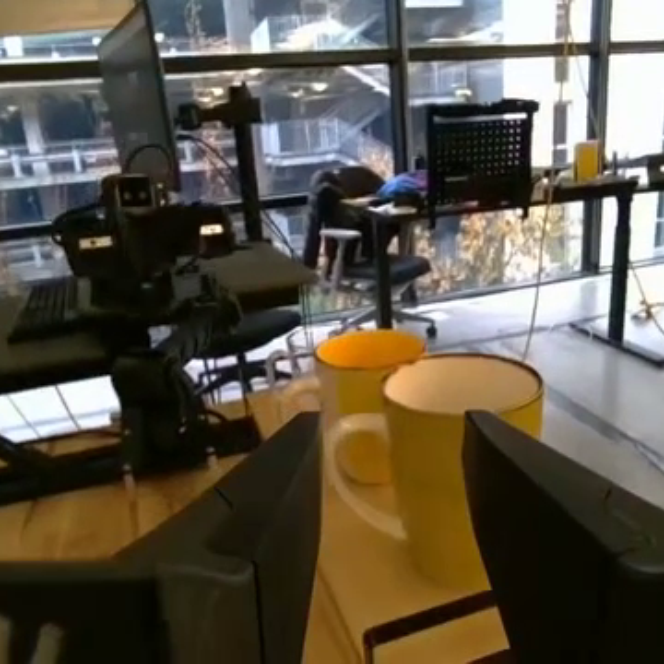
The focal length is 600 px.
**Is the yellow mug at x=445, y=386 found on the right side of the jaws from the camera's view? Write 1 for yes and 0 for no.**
1

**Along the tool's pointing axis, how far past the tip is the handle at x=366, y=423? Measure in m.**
about 0.207 m

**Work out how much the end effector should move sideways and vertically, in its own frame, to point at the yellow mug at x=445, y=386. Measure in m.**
0.050 m right / 0.100 m down

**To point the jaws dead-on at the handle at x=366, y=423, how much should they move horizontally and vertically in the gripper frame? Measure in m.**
0.002 m right / 0.113 m down

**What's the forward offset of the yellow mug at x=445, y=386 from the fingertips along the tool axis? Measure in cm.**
about 22.8 cm

